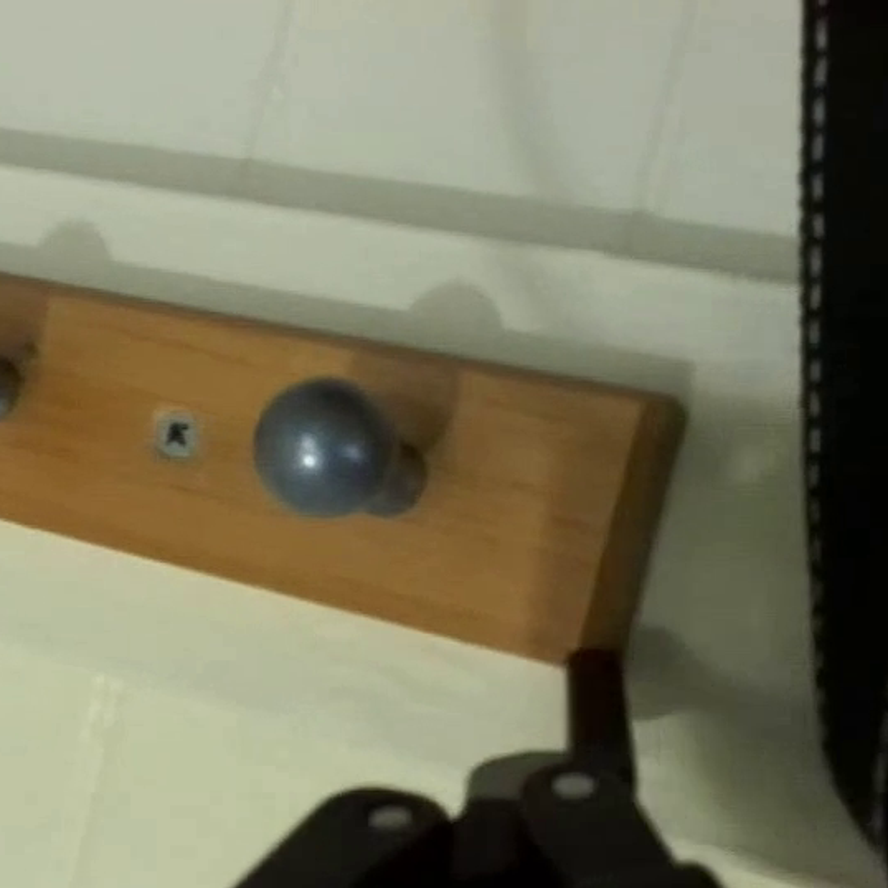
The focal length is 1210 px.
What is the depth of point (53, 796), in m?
0.239
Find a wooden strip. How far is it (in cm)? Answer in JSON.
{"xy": [507, 566], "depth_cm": 18.5}
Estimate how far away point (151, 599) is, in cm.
22.9
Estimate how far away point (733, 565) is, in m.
0.189
